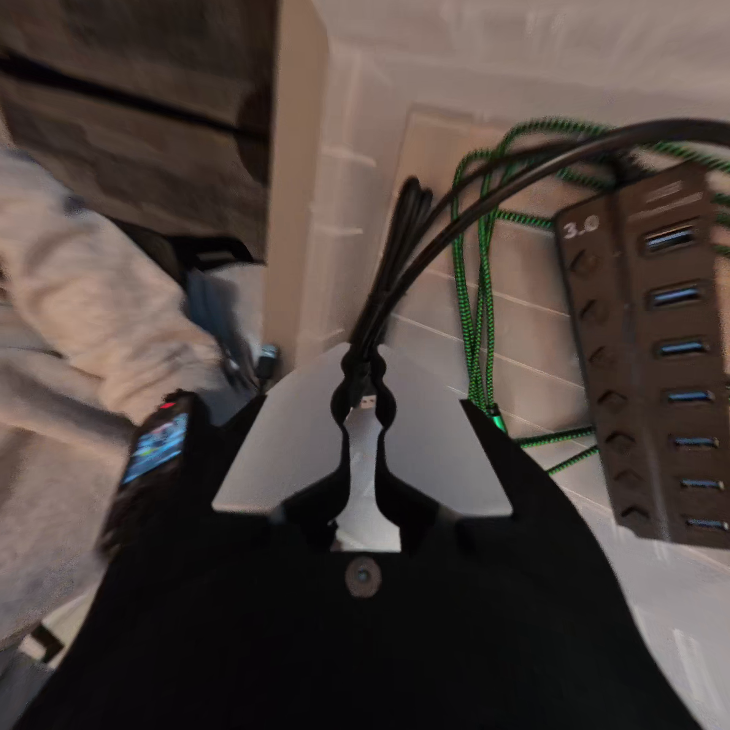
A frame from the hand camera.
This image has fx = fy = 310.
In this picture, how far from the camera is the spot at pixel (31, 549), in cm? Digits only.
27.0
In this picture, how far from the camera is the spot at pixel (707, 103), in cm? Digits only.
9.5
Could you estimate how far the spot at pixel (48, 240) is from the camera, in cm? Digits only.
24.3
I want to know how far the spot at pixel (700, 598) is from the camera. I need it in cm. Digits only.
19.0
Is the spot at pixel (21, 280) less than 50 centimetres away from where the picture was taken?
Yes
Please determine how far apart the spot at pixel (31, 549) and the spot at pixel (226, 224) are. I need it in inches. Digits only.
45.3
